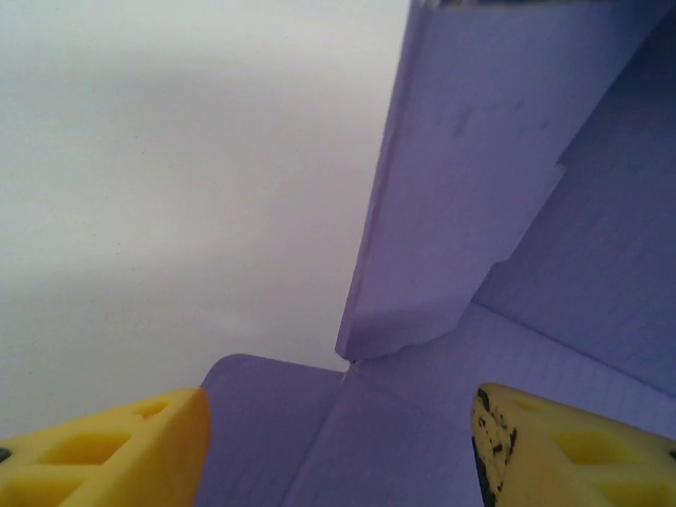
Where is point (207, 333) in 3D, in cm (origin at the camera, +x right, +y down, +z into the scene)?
(-4.7, 2.9, 15.2)

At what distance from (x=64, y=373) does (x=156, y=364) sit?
27 millimetres

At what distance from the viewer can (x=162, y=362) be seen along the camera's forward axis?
14.2 cm

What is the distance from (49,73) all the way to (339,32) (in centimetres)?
16.8

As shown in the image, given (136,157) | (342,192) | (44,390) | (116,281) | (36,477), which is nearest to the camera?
(36,477)

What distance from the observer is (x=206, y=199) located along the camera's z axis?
17.6 centimetres

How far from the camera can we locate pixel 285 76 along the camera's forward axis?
8.96 inches

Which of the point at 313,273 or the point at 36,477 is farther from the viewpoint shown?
the point at 313,273

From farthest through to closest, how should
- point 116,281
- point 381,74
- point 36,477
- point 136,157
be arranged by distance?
point 381,74
point 136,157
point 116,281
point 36,477

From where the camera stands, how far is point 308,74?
236 mm

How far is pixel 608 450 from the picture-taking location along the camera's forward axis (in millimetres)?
66

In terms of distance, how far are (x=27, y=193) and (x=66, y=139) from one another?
28 millimetres

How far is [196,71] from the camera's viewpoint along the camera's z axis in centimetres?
20.4

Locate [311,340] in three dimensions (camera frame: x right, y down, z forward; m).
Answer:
(-0.009, 0.035, 0.167)

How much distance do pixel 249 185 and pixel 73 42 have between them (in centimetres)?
10.1

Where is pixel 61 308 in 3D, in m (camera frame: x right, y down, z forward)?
(-0.091, 0.018, 0.137)

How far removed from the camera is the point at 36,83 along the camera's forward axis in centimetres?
16.8

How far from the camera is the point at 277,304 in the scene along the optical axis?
6.60 inches

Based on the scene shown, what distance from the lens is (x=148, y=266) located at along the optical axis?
15.4cm

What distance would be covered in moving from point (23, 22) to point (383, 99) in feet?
0.59

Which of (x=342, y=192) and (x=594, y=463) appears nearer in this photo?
(x=594, y=463)

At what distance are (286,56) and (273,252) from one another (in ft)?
0.41
